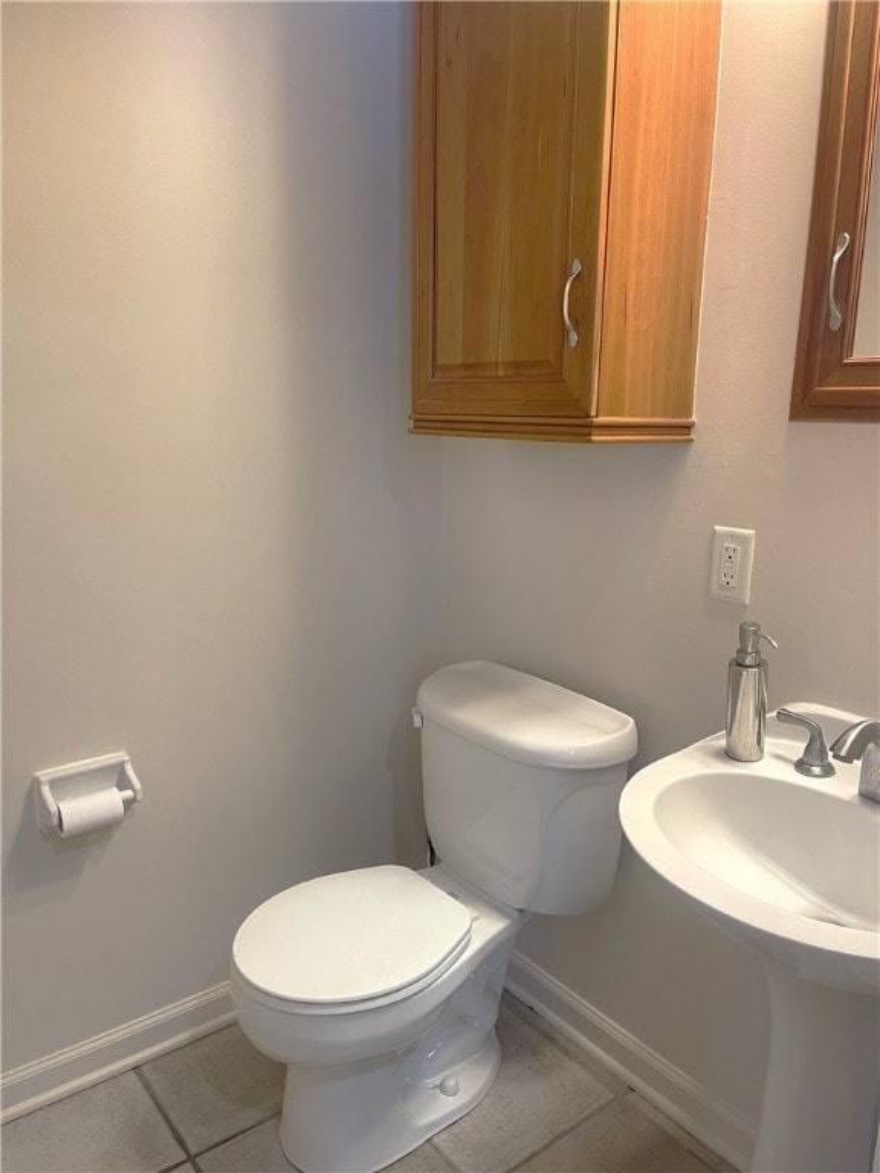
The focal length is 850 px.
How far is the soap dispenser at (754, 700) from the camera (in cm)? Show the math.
Edges: (757, 623), (739, 762)
Physical size ≈ 20.9 cm
Apparent size = √((757 - 739)² + (762 - 623)²) = 140 px
Distance from the camera = focal length × physical size / apparent size = 850 × 20.9 / 140 = 126.9 cm
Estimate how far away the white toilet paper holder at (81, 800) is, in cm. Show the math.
Edges: (37, 809), (141, 785)
Physical size ≈ 19.8 cm
Apparent size = √((141 - 37)² + (809 - 785)²) = 107 px
Distance from the camera = focal length × physical size / apparent size = 850 × 19.8 / 107 = 157.3 cm
